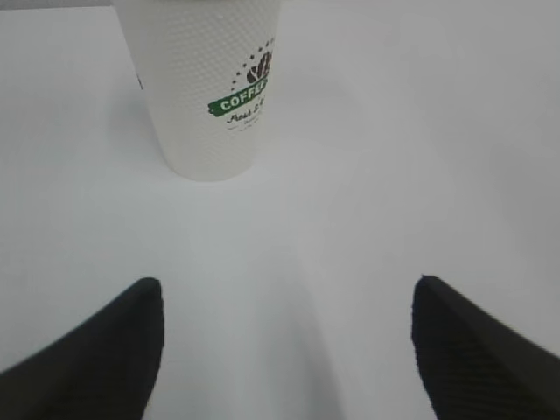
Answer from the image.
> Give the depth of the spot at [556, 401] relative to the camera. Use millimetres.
approximately 64 millimetres
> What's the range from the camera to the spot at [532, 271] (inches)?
approximately 8.8 inches
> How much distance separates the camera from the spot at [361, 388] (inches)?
approximately 7.0 inches
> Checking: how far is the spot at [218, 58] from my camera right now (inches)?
approximately 7.5 inches
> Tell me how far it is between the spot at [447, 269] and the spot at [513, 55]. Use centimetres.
approximately 26.7 centimetres
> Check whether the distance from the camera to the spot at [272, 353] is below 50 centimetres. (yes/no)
yes
